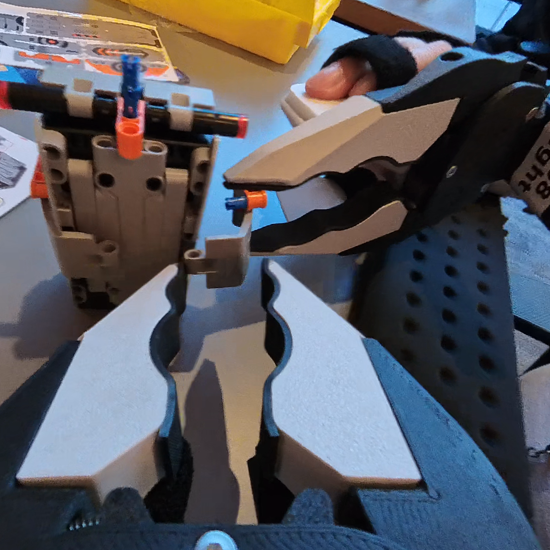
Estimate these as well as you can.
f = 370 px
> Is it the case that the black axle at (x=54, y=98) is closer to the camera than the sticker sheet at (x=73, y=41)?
yes
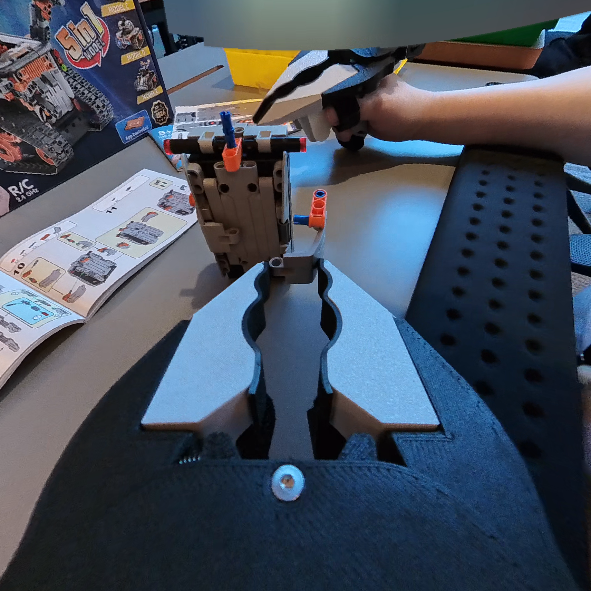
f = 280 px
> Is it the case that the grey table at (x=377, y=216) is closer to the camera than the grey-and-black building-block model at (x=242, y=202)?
no
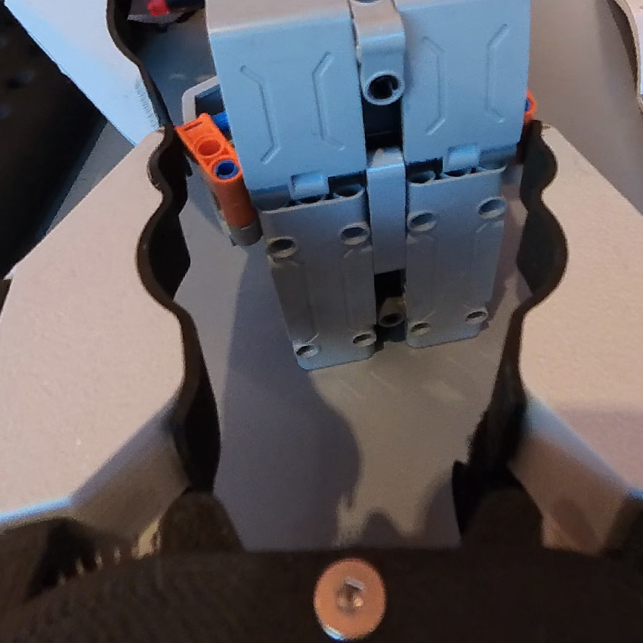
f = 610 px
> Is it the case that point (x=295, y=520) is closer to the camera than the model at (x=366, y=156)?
no
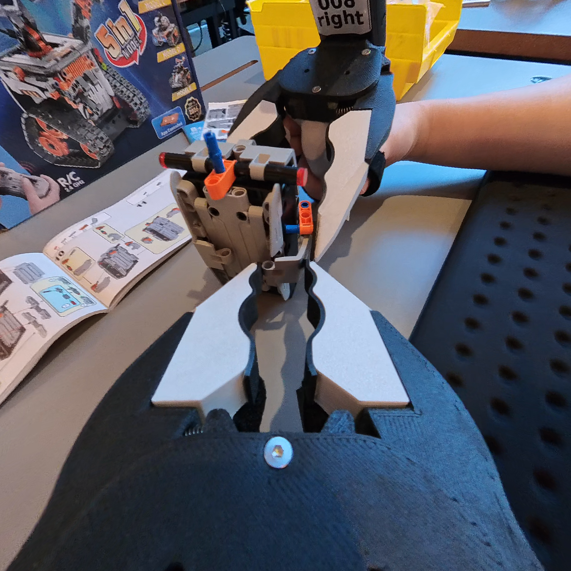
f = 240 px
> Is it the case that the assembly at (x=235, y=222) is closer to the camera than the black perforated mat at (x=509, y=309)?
yes
